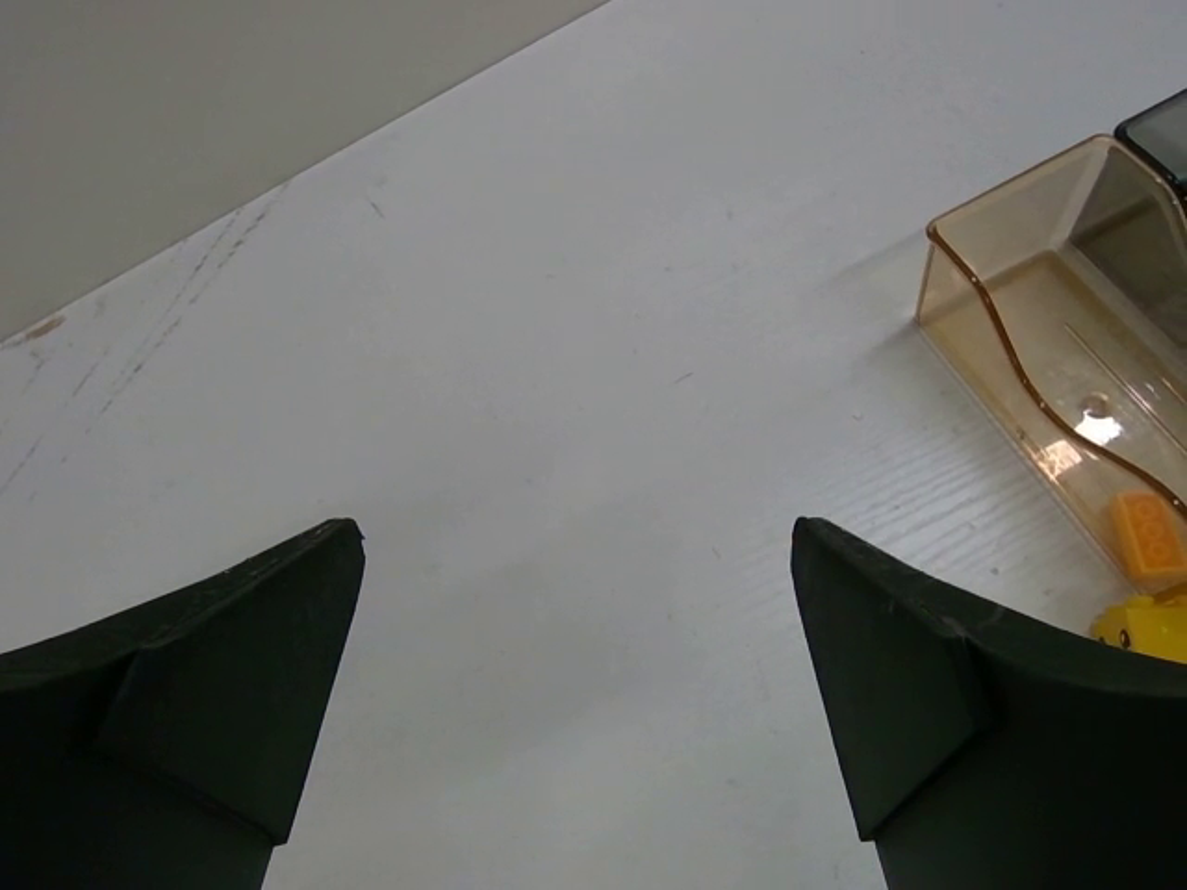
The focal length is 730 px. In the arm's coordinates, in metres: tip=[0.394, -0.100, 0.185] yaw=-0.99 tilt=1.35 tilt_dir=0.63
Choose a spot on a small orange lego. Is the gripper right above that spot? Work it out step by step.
Small orange lego: pixel (1152, 551)
Going straight down, the gripper lands at: (684, 671)
Error right in the picture ~ 0.178 m
Error up in the picture ~ 0.033 m
Picture right, in the arm's axes = (cos(yaw), sin(yaw)) = (cos(-0.99), sin(-0.99)) = (0.549, -0.836)
Picture up, in the arm's axes = (-sin(yaw), cos(yaw)) = (0.836, 0.549)
Move = error right * picture right + error up * picture up = 0.178 * (0.549, -0.836) + 0.033 * (0.836, 0.549) = (0.125, -0.131) m
Target = tip + move = (0.394, -0.100) + (0.125, -0.131) = (0.519, -0.231) m
Distance to move = sqrt(0.125**2 + (-0.131)**2) = 0.181 m
Lined up (within 0.02 m)? 0.181 >= 0.02, so no
